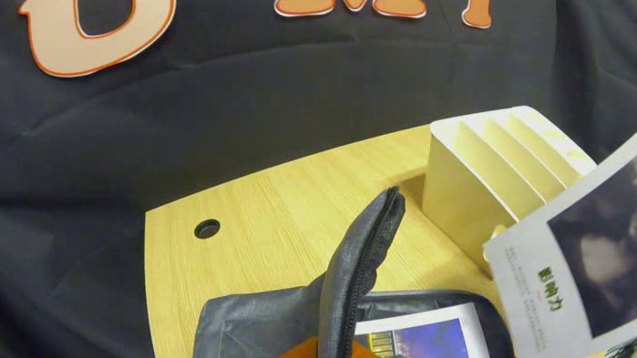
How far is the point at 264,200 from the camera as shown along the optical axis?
627 millimetres

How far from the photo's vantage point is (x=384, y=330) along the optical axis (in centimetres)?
30.5

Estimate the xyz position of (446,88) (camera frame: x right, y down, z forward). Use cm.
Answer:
(38.9, -33.4, 81.3)

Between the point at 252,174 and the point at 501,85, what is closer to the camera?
the point at 252,174

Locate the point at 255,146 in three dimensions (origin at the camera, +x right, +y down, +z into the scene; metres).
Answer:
(-0.147, -0.090, 0.671)

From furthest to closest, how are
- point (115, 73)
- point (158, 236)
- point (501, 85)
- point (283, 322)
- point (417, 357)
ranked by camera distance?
point (501, 85) → point (158, 236) → point (115, 73) → point (283, 322) → point (417, 357)

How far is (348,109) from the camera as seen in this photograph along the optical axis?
721 millimetres

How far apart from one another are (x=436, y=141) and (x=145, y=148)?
0.566m

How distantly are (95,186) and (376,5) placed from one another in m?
0.767

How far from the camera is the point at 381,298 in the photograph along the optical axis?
0.356 metres

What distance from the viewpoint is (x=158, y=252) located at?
515 millimetres

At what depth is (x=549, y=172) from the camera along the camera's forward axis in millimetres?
394

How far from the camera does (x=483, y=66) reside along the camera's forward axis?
32.02 inches

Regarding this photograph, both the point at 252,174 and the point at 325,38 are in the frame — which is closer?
the point at 325,38

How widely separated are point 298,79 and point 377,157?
0.305m

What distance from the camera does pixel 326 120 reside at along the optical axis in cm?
71.4

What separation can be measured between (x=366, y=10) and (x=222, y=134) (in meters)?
0.448

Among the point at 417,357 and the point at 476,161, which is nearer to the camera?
the point at 417,357

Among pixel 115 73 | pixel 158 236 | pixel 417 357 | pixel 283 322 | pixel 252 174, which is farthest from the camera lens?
pixel 252 174

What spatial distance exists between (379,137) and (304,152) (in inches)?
9.34

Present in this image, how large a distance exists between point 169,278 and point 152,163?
11.20 inches

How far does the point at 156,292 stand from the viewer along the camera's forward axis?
427 millimetres

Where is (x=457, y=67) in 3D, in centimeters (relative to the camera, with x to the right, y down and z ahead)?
(42.1, -41.0, 77.5)
